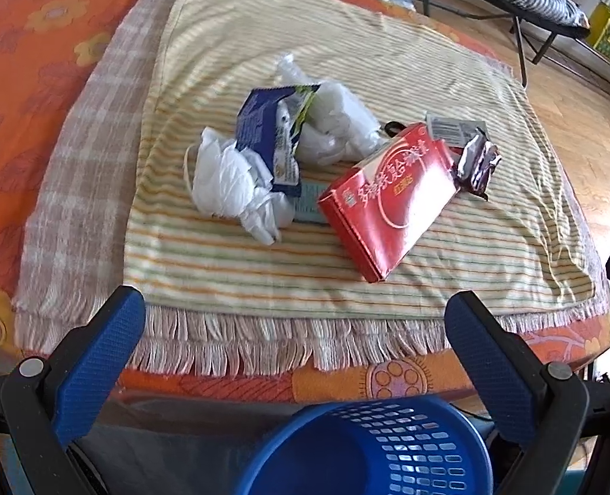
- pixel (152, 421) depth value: 0.449 meters.
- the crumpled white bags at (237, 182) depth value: 0.240 meters.
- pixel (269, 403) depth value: 0.235 meters.
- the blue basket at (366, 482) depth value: 0.471 meters.
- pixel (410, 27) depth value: 0.501 meters.
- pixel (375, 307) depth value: 0.277 meters.
